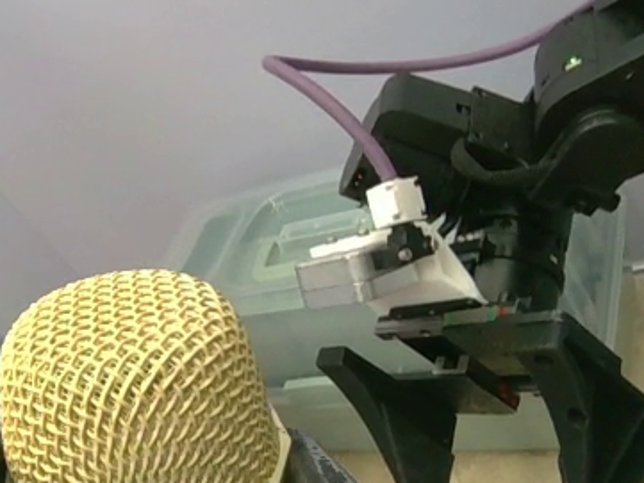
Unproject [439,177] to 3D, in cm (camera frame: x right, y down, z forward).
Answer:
(5.7, -3.1, 40.6)

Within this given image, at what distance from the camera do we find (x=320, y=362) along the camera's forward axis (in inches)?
16.20

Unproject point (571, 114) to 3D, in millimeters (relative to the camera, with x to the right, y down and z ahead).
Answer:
(109, -55, 373)

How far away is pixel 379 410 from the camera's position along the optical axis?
0.408 metres

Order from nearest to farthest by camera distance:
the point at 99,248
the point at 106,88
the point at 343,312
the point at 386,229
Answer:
the point at 386,229
the point at 343,312
the point at 106,88
the point at 99,248

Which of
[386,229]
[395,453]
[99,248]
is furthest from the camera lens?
[99,248]

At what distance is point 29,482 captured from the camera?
0.361 ft

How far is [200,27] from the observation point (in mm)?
728

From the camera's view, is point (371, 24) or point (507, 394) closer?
point (507, 394)

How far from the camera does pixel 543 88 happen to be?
39.1cm

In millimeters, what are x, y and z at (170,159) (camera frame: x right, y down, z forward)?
(-166, -89, 835)

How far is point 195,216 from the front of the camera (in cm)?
82.5

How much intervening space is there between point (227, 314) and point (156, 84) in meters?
0.689

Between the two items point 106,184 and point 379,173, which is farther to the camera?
point 106,184

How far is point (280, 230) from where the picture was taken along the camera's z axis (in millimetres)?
722

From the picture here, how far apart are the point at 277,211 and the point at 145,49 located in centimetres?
20.3

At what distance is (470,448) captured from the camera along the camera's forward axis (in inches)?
27.47

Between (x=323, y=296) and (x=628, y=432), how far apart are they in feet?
0.481

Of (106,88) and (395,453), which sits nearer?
(395,453)

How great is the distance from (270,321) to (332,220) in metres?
0.107

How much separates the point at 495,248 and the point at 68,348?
313 mm

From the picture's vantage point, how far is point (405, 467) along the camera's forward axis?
16.16 inches

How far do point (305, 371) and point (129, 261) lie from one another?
35.9 centimetres
